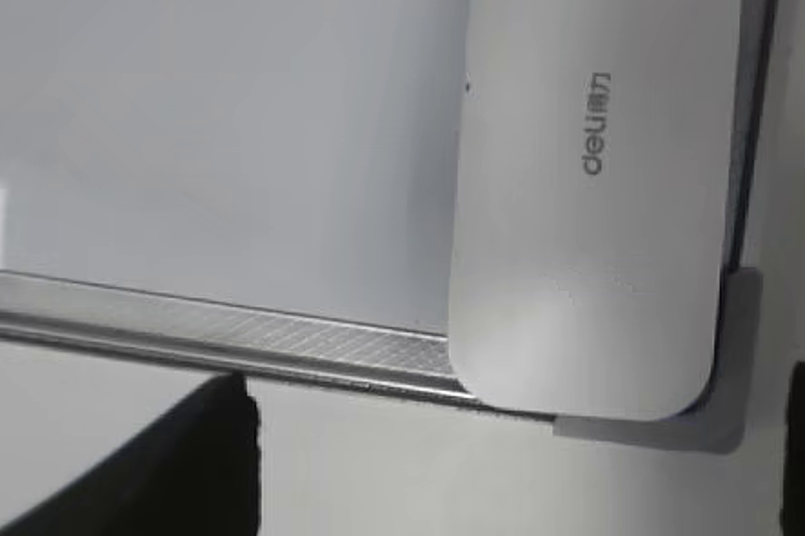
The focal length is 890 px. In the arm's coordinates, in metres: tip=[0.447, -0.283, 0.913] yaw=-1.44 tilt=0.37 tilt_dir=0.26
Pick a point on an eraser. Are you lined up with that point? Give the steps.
Eraser: pixel (596, 133)
Spot straight below the gripper: (531, 324)
Error right in the image ~ 0.016 m
Error up in the image ~ 0.047 m
Image right, in the arm's axes = (cos(yaw), sin(yaw)) = (cos(-1.44), sin(-1.44)) = (0.130, -0.991)
Image up, in the arm's axes = (-sin(yaw), cos(yaw)) = (0.991, 0.130)
Move = error right * image right + error up * image up = 0.016 * (0.130, -0.991) + 0.047 * (0.991, 0.130) = (0.049, -0.010) m
Goal = tip + move = (0.447, -0.283) + (0.049, -0.010) = (0.496, -0.293) m
Length of the move = sqrt(0.049**2 + (-0.010)**2) = 0.050 m
Lined up (within 0.02 m)? 0.050 >= 0.02, so no
